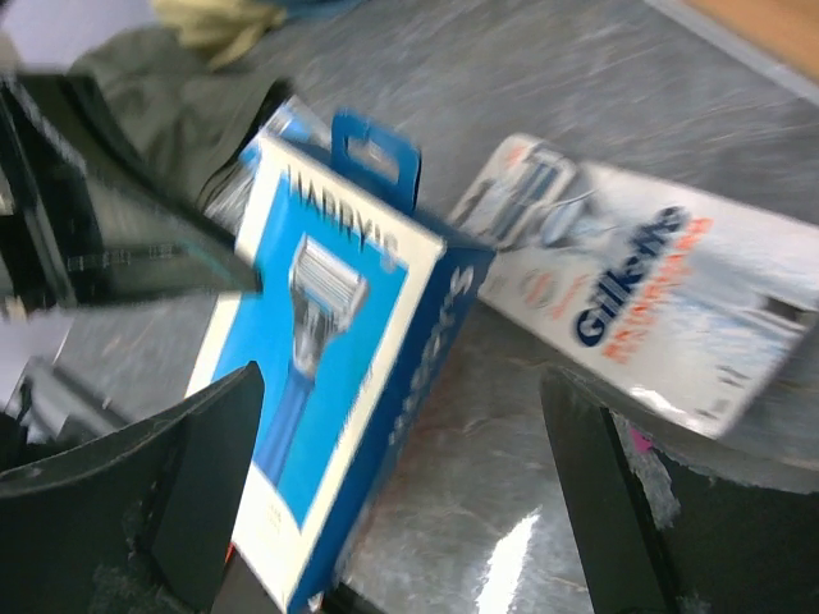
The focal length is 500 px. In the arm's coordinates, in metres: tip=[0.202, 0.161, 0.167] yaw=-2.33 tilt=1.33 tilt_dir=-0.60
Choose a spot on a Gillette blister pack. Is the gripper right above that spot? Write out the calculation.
Gillette blister pack: pixel (678, 291)
Spot straight below the gripper: (566, 443)
Gap right in the image: about 0.072 m
Gap up in the image: about 0.061 m
Image right, in the arm's axes = (cos(yaw), sin(yaw)) = (cos(-2.33), sin(-2.33)) = (-0.688, -0.725)
Image up, in the arm's axes = (-sin(yaw), cos(yaw)) = (0.725, -0.688)
Move = gap right * image right + gap up * image up = 0.072 * (-0.688, -0.725) + 0.061 * (0.725, -0.688) = (-0.005, -0.094) m
Goal = tip + move = (0.202, 0.161) + (-0.005, -0.094) = (0.197, 0.067) m
Length of the move = sqrt((-0.005)^2 + (-0.094)^2) = 0.094 m
Lined up (within 0.02 m)? 0.094 >= 0.02, so no
